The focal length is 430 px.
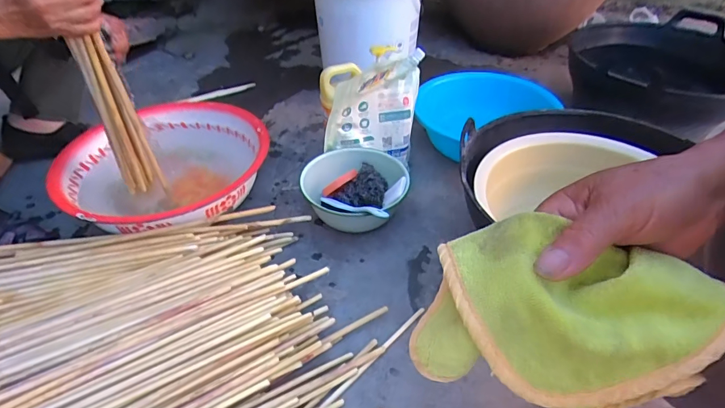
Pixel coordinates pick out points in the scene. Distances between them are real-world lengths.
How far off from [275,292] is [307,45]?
3.352ft

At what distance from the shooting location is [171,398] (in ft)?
1.731

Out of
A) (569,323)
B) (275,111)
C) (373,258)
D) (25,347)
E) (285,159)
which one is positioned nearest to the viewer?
(569,323)

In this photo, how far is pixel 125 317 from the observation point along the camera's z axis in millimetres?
590

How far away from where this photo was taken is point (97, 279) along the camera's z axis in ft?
2.237

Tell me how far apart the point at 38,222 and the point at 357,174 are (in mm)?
624

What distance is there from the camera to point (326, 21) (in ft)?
3.409

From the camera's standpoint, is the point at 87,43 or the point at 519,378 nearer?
the point at 519,378

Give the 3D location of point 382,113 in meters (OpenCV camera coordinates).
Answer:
(0.040, -0.177, 0.839)

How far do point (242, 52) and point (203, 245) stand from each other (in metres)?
0.859

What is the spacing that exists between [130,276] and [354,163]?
44.3 cm

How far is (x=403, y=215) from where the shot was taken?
0.839 meters

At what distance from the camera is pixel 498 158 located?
0.733 m

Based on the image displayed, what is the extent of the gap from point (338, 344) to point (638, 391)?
0.474 m

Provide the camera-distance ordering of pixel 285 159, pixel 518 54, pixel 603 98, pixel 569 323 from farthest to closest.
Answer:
pixel 518 54
pixel 285 159
pixel 603 98
pixel 569 323

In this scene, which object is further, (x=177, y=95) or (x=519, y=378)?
(x=177, y=95)

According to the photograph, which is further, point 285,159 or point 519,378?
point 285,159

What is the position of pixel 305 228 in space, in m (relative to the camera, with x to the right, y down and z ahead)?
(-0.106, 0.045, 0.807)

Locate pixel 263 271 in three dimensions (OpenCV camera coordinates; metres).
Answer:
(-0.145, 0.099, 0.632)

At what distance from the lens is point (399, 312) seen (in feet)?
2.230

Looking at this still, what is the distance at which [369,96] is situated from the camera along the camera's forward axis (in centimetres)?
80.8

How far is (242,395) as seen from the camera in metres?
0.548

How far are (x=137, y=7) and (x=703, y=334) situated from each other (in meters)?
1.879
